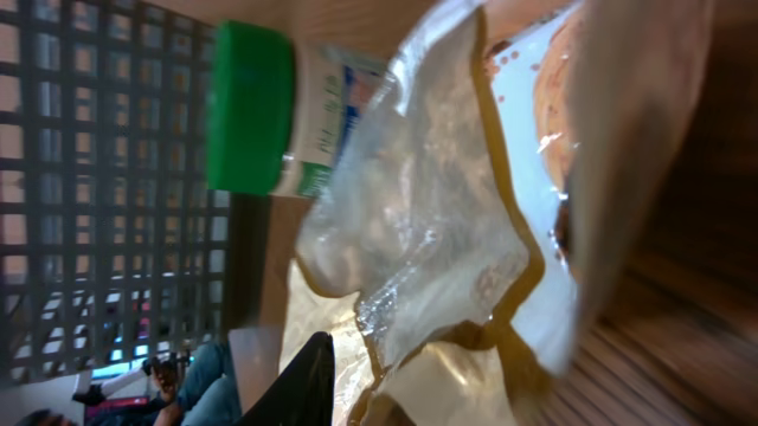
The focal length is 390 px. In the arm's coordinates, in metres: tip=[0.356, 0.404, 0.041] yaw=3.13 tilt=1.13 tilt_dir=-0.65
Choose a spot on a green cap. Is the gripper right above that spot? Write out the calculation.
Green cap: at (251, 105)
Spot straight below the gripper: (492, 337)
Offset right in the image: about -0.066 m
Offset up in the image: about 0.084 m
Image right, in the arm's axes = (cos(yaw), sin(yaw)) = (cos(3.13), sin(3.13)) = (-1.000, 0.012)
Image up, in the arm's axes = (-sin(yaw), cos(yaw)) = (-0.012, -1.000)
Move = offset right * image right + offset up * image up = -0.066 * (-1.000, 0.012) + 0.084 * (-0.012, -1.000) = (0.065, -0.085) m
New position = tip + move = (0.356, 0.404) + (0.065, -0.085) = (0.421, 0.319) m
Length of the move = sqrt(0.065^2 + (-0.085)^2) = 0.107 m
Lined up (within 0.02 m)? 0.107 >= 0.02, so no
